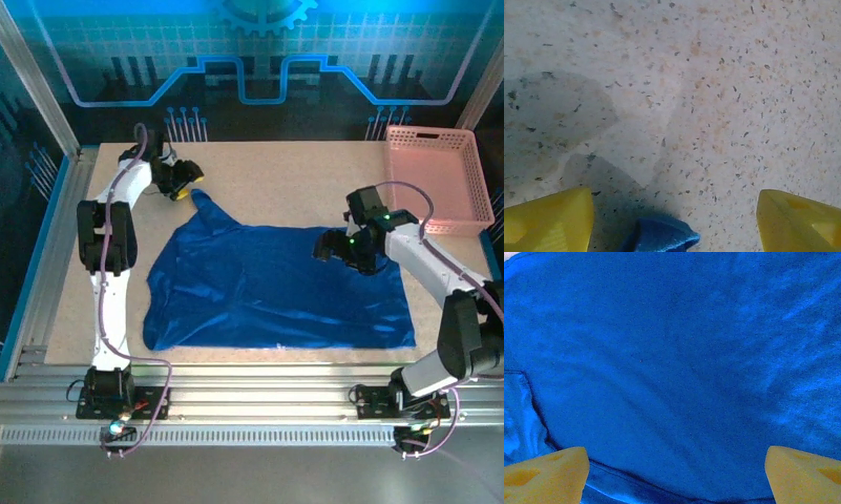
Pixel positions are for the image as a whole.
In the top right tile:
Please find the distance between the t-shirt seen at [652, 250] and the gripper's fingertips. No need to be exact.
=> about 0.04 m
